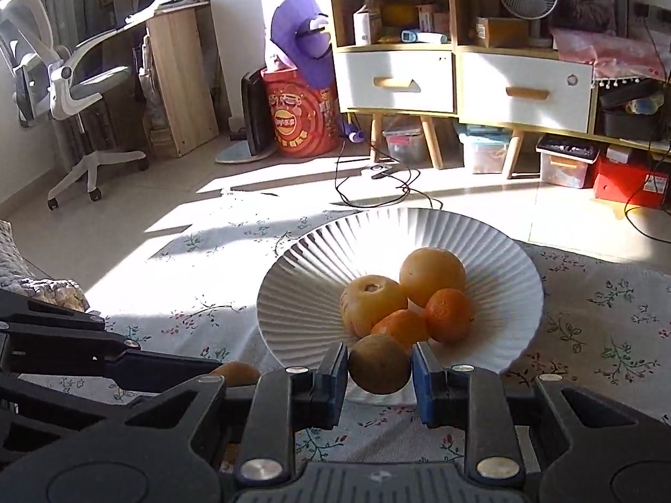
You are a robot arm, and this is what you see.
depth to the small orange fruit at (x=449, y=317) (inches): 10.0
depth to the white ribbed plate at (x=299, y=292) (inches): 12.1
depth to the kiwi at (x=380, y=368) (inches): 5.3
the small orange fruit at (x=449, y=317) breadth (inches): 1.3
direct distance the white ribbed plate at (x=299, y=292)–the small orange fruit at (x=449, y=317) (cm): 12.1
